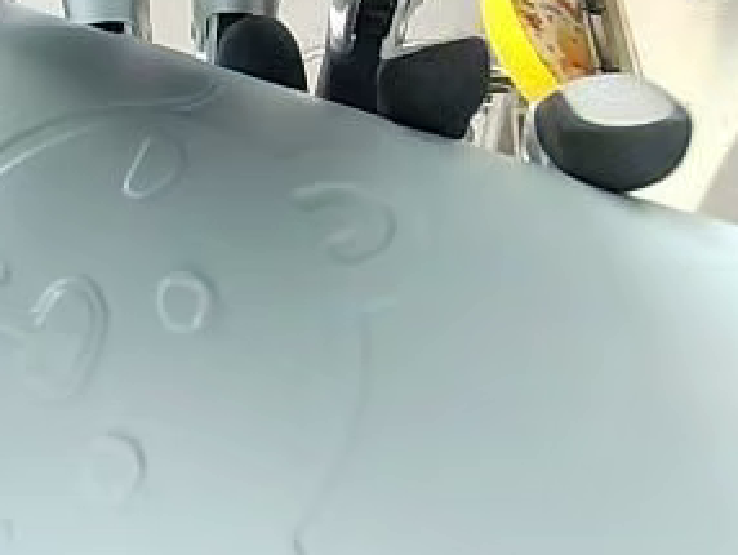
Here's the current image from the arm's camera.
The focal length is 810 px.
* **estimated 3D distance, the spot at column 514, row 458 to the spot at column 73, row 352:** 5.1 centimeters
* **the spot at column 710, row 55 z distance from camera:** 46.3 centimeters
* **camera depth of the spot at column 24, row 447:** 8.6 centimeters
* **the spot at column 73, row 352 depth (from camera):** 8.7 centimeters
